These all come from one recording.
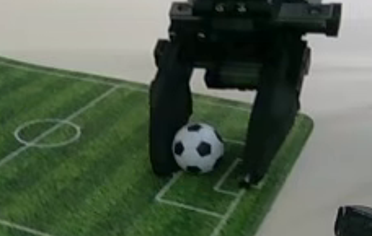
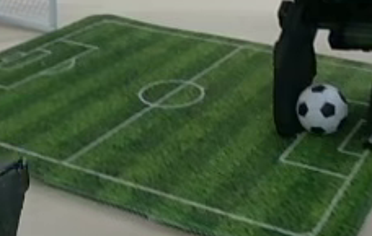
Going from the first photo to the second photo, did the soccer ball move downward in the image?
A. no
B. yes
A
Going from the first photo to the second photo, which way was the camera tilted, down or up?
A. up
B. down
B
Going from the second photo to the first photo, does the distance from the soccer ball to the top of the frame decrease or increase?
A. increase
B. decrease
A
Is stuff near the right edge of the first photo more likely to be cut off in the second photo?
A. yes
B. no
A
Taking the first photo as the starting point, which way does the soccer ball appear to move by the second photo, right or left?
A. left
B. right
B
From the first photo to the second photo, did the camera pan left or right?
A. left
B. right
A
